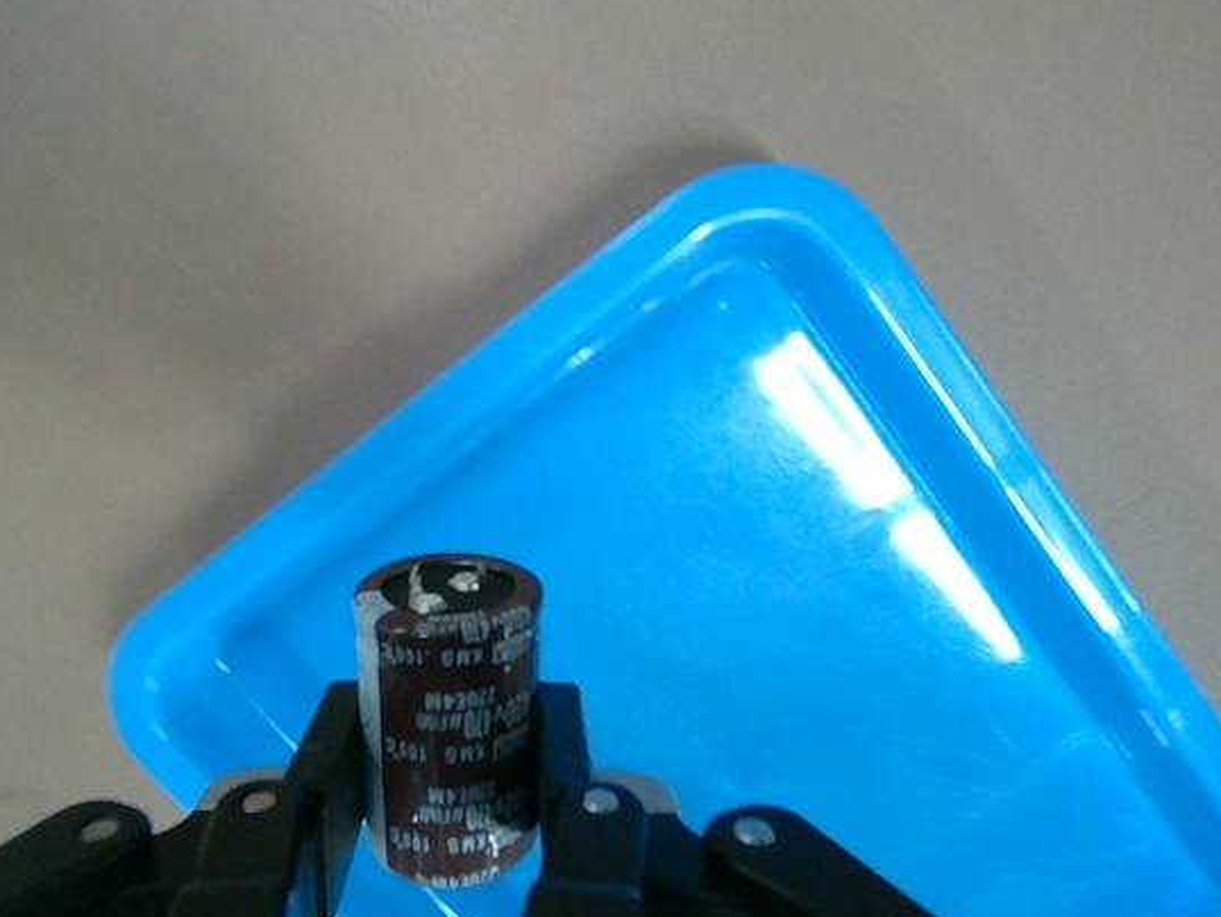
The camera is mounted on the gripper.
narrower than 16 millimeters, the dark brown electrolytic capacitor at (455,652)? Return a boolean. false
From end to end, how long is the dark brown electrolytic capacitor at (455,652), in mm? 52
